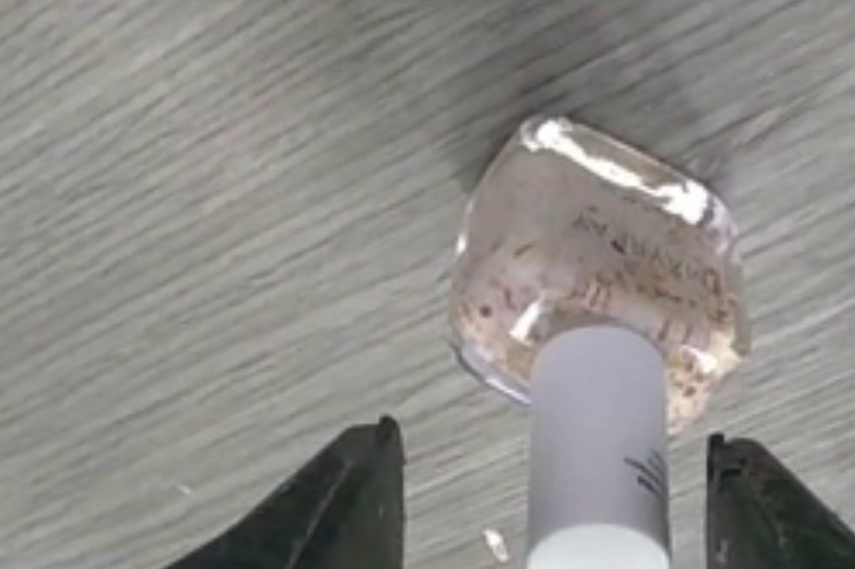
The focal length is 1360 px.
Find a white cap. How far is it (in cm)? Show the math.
Location: (598, 494)
Edges: (532, 468), (663, 468)
Size in the image = 663 − 532 = 131 px
True size ≈ 1.4 cm
Distance = focal length × true size / size in the image = 1360 × 1.4 / 131 = 14.5 cm
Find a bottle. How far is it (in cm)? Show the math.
Location: (598, 312)
Edges: (452, 324), (702, 412)
Size in the image = √((702 − 452)² + (412 − 324)²) = 265 px
True size ≈ 3.2 cm
Distance = focal length × true size / size in the image = 1360 × 3.2 / 265 = 16.4 cm
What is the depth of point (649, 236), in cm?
17.0
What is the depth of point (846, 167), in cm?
18.8
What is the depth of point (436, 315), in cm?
20.5
